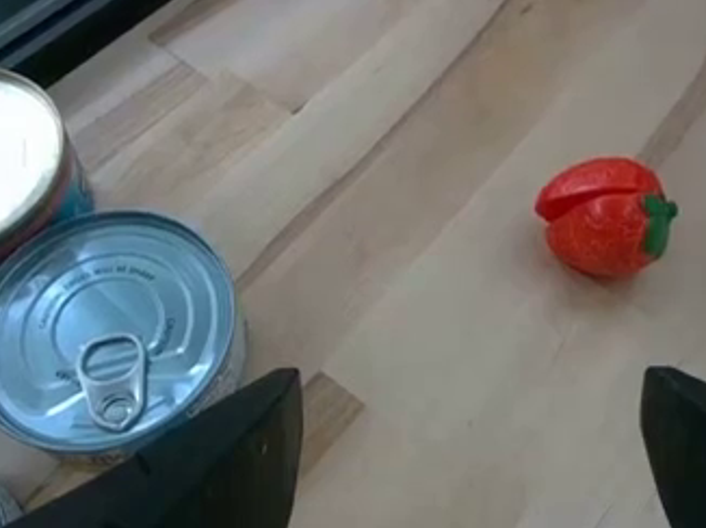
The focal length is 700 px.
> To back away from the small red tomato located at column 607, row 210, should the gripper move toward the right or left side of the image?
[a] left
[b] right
a
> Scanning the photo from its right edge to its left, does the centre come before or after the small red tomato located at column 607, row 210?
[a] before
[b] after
b
